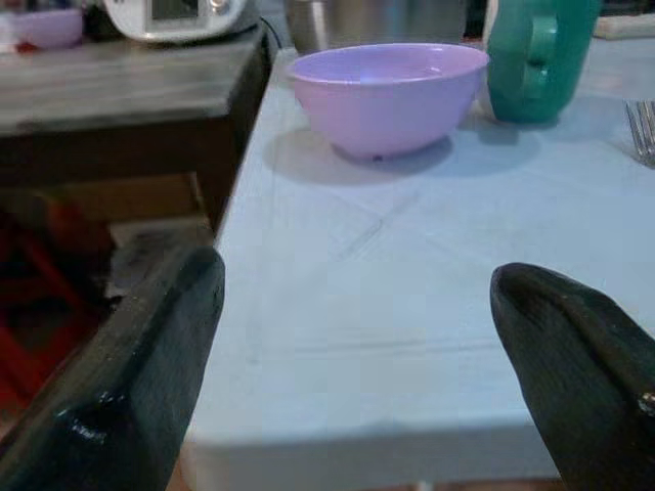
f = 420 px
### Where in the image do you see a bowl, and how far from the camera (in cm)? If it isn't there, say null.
(385, 92), 25 cm

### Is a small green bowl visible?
no

